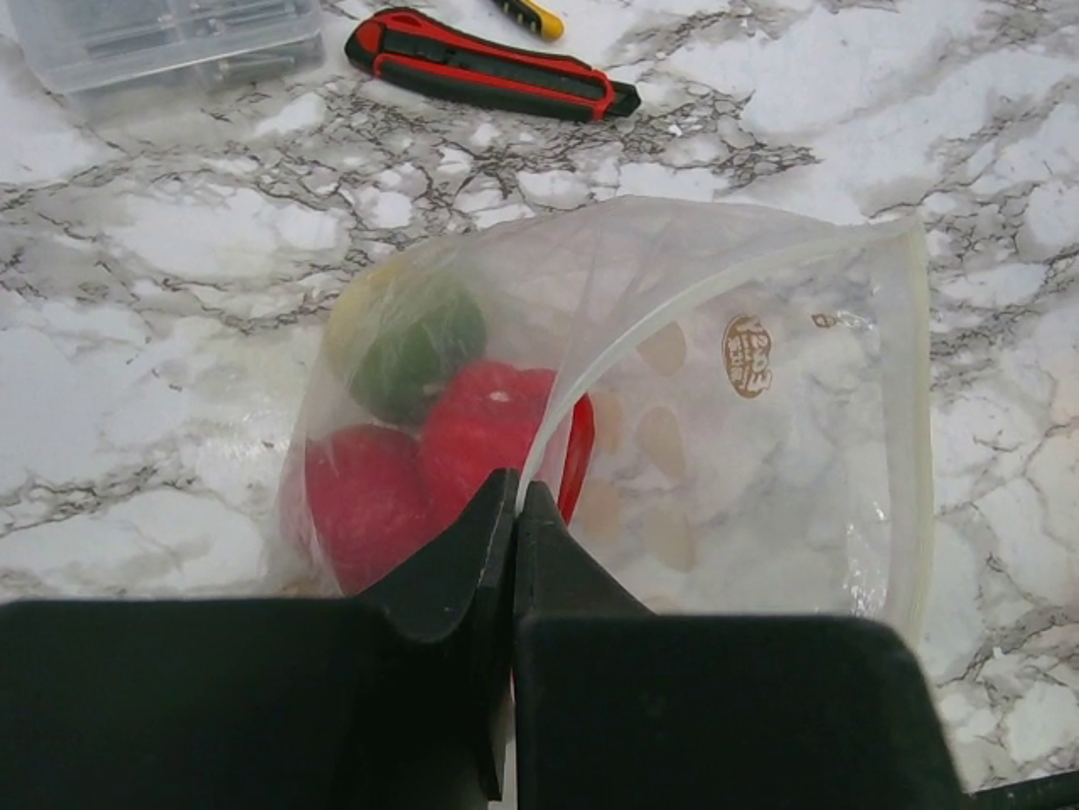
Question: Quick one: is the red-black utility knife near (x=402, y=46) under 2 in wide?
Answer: Yes

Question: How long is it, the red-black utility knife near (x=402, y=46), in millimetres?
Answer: Somewhere around 152 mm.

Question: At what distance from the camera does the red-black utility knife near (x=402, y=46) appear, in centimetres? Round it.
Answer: It's roughly 35 cm from the lens.

